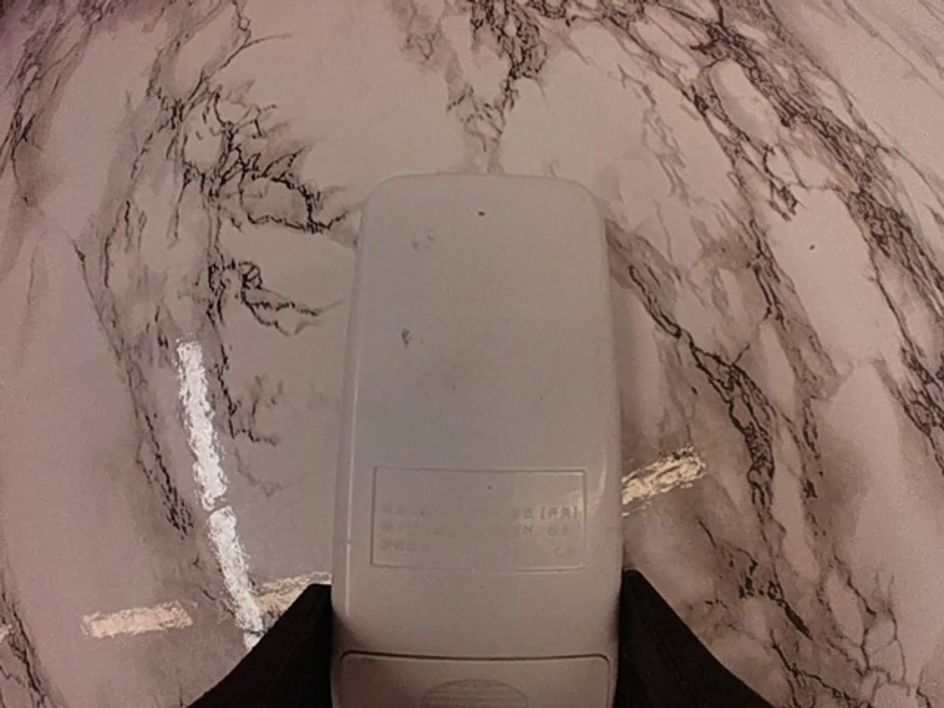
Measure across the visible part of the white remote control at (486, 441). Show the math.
True size ≈ 5.1 cm
Edge pixels: (341, 441), (618, 441)
Size in the image = 618 - 341 = 277 px
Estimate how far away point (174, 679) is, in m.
0.091
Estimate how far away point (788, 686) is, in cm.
8.6
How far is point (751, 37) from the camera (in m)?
0.151
